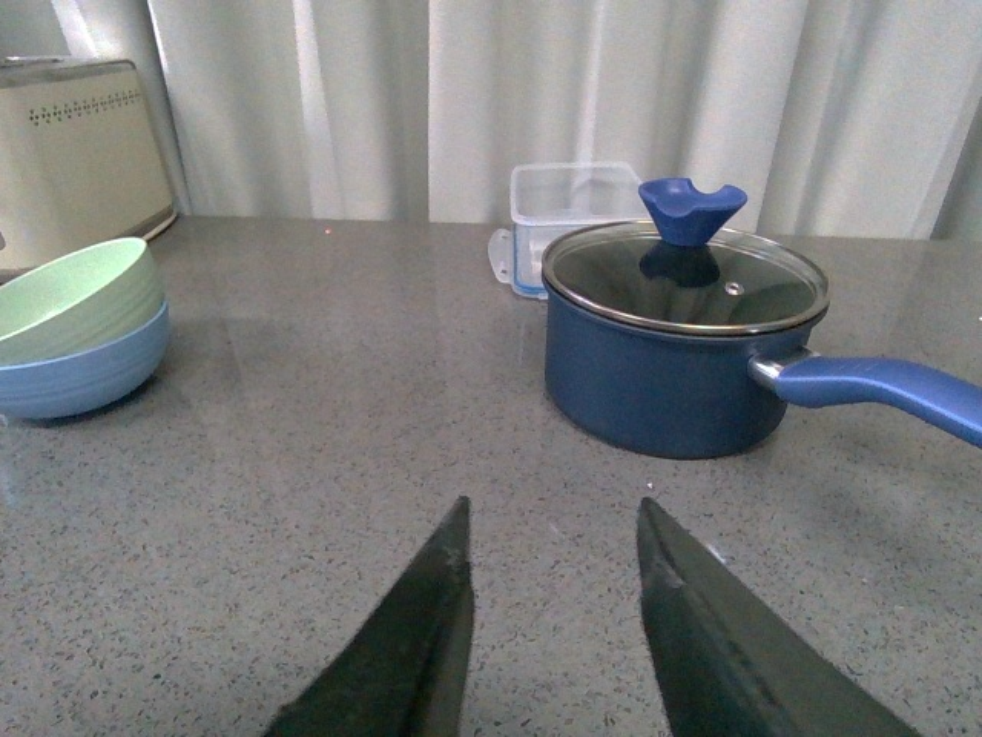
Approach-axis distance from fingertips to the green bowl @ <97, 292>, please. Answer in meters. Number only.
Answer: 0.240
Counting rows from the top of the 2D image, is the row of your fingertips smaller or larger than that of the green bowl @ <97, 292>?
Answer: larger
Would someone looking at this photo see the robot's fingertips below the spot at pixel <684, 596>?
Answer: no
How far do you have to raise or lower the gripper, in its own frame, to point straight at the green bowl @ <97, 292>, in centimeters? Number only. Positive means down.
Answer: 5.9
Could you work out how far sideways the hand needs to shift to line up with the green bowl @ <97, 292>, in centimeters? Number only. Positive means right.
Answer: -22.9
